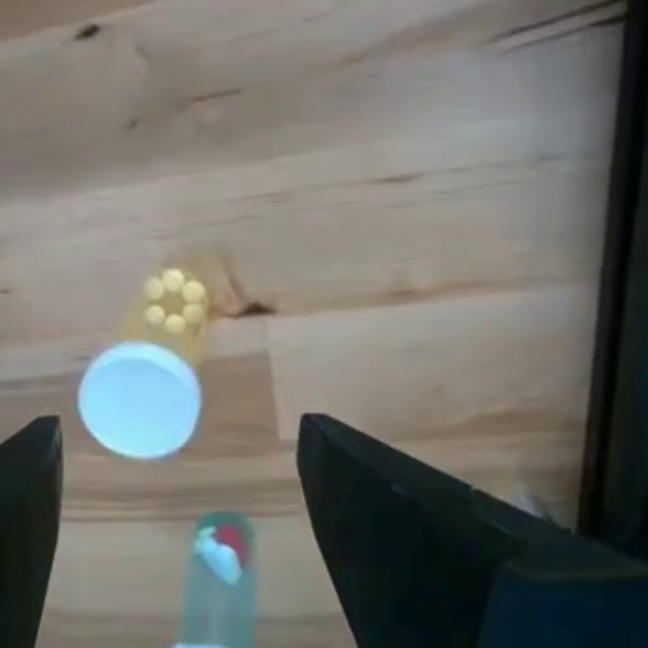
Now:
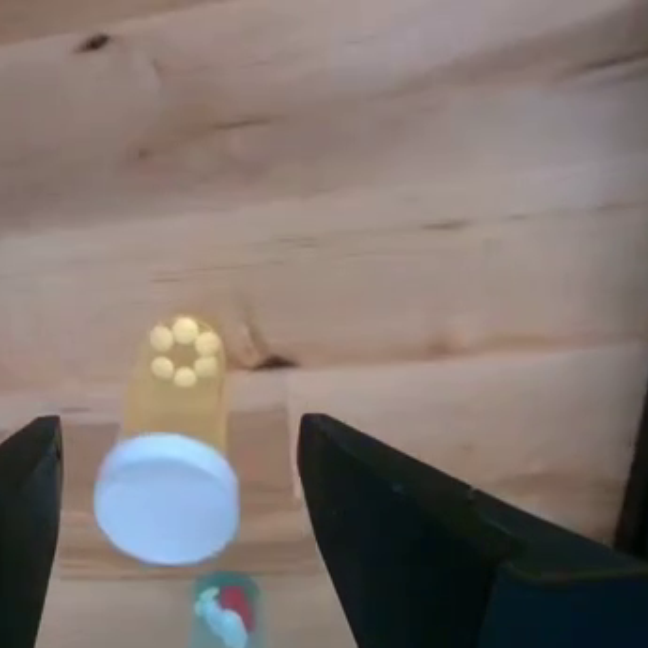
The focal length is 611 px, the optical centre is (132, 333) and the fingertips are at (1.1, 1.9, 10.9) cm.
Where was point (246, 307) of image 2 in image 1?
[226, 258]
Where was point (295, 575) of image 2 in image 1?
[285, 516]
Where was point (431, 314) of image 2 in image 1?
[390, 261]
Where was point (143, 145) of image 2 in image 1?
[133, 117]
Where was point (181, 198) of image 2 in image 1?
[167, 162]
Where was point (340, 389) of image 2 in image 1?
[316, 334]
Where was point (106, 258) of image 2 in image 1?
[107, 217]
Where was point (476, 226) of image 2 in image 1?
[423, 179]
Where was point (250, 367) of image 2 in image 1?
[232, 314]
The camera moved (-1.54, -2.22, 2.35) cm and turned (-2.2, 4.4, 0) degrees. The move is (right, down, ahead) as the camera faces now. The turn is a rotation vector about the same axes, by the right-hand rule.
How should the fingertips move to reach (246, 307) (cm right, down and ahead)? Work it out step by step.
In image 1: (226, 258)
Lens distortion: small
With the camera's turn undone = (226, 258) rotated by (2.2, -4.4, 0) degrees = (179, 235)
Shift in y = 235 − 307 = -72 px
Pixels from centre = 235 − 333 = -98 px
Depth = (focal length × move down − pixels from centre × move ahead) ÷ shift = (611 × (-2.22) − (-98) × 2.35) ÷ (-72) = (-1356.42 − (-230.3)) ÷ (-72) = -1126.12 ÷ (-72) = 15.6 cm
Right of the camera = (x − centre x) × depth ÷ focal length = (246 − 132) × 15.6 ÷ 611 = 2.9 cm
Down from the camera = (y − centre y) × depth ÷ focal length = (307 − 333) × 15.6 ÷ 611 = -0.7 cm
From the fingertips = (right, down, depth) − fingertips = (2.9, -0.7, 15.6) − (1.1, 1.9, 10.9) = (1.8, -2.6, 4.7) cm
Would the fingertips close on that exact spot? no
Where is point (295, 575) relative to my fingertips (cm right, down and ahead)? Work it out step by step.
In image 1: (285, 516)
Lens distortion: small
With the camera's turn undone = (285, 516) rotated by (2.2, -4.4, 0) degrees = (235, 488)
Shift in y = 488 − 575 = -87 px
Pixels from centre = 488 − 333 = 155 px
Depth = (focal length × move down − pixels from centre × move ahead) ÷ shift = (611 × (-2.22) − 155 × 2.35) ÷ (-87) = (-1356.42 − 364.25) ÷ (-87) = -1720.67 ÷ (-87) = 19.8 cm
Right of the camera = (x − centre x) × depth ÷ focal length = (295 − 132) × 19.8 ÷ 611 = 5.3 cm
Down from the camera = (y − centre y) × depth ÷ focal length = (575 − 333) × 19.8 ÷ 611 = 7.8 cm
From the fingertips = (right, down, depth) − fingertips = (5.3, 7.8, 19.8) − (1.1, 1.9, 10.9) = (4.2, 5.9, 8.9) cm
Would the fingertips close on that exact spot? no
